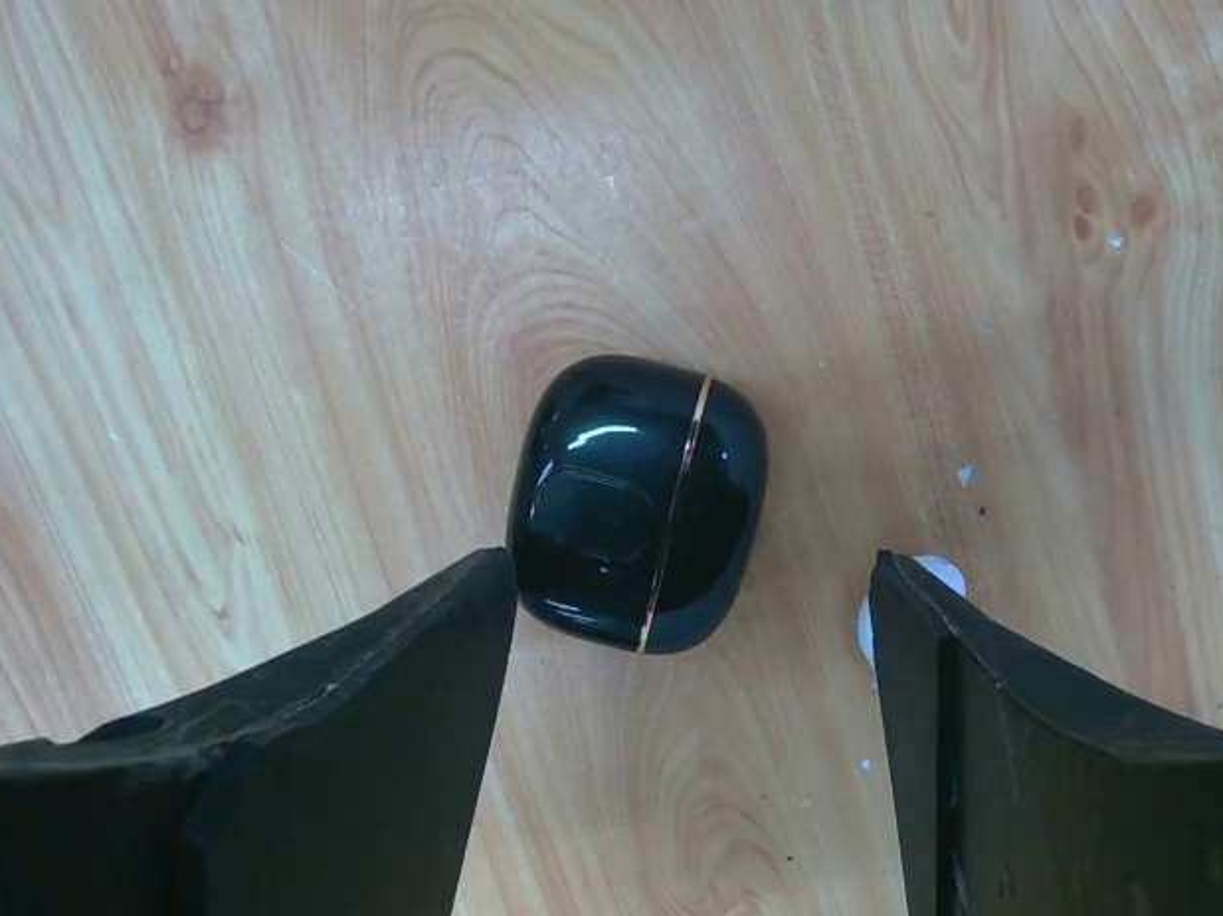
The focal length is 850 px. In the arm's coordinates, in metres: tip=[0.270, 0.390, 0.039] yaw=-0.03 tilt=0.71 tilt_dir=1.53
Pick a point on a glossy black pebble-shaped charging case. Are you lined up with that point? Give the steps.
Glossy black pebble-shaped charging case: at (640, 483)
Going straight down, the gripper lands at: (682, 570)
Error right in the picture ~ -0.007 m
Error up in the picture ~ 0.016 m
Picture right, in the arm's axes = (cos(yaw), sin(yaw)) = (cos(-0.03), sin(-0.03)) = (1.000, -0.030)
Picture up, in the arm's axes = (-sin(yaw), cos(yaw)) = (0.030, 1.000)
Move = error right * picture right + error up * picture up = -0.007 * (1.000, -0.030) + 0.016 * (0.030, 1.000) = (-0.007, 0.016) m
Target = tip + move = (0.270, 0.390) + (-0.007, 0.016) = (0.263, 0.406) m
Length of the move = sqrt((-0.007)**2 + 0.016**2) = 0.017 m
Lined up (within 0.02 m)? 0.017 < 0.02, so yes
